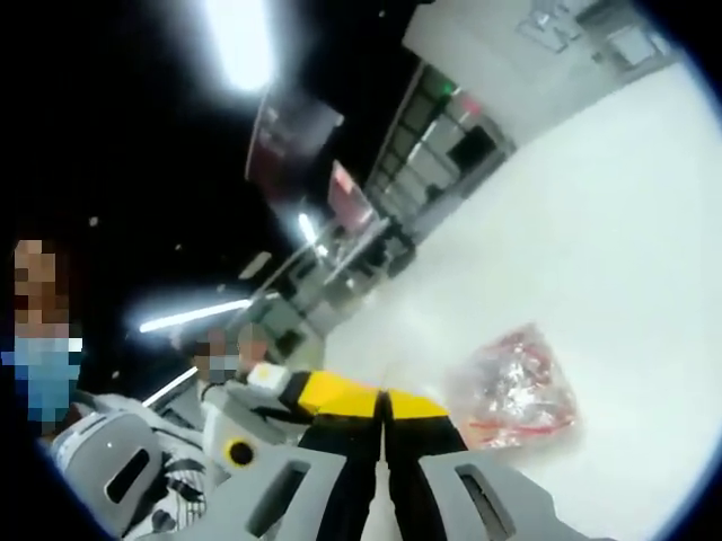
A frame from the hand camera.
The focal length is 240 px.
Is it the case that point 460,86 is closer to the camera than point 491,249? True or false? false
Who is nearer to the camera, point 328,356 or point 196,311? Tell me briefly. Pretty sure it's point 328,356.
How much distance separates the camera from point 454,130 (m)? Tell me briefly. About 3.37m from the camera.
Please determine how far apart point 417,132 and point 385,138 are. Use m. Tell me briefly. Around 0.89m, point to point.
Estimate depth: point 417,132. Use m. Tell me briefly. Approximately 3.90m.
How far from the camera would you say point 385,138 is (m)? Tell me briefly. Depth: 4.50m.
